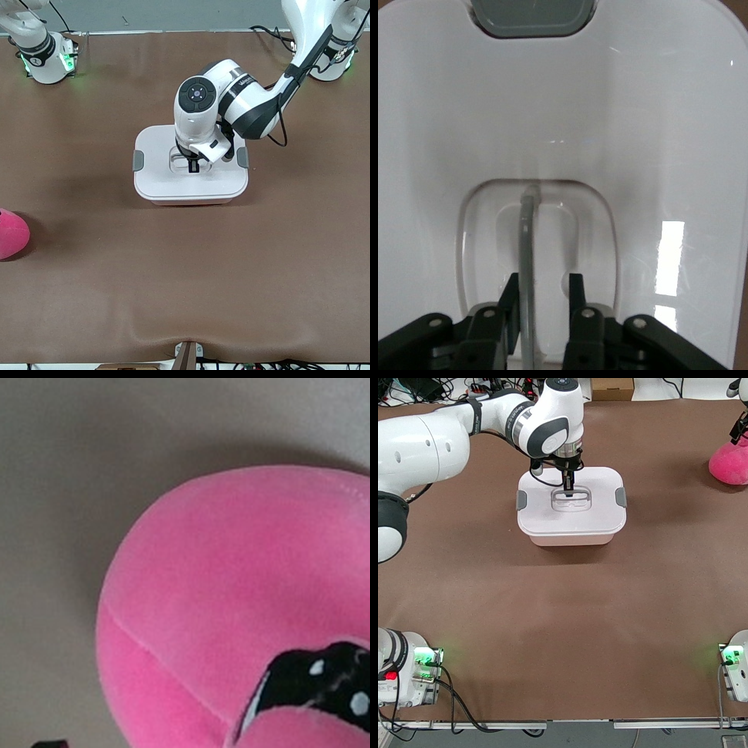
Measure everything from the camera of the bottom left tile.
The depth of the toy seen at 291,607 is 19.0 cm.
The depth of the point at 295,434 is 29.2 cm.
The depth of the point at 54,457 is 31.1 cm.
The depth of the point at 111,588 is 23.4 cm.
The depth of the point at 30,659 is 34.0 cm.
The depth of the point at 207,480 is 24.6 cm.
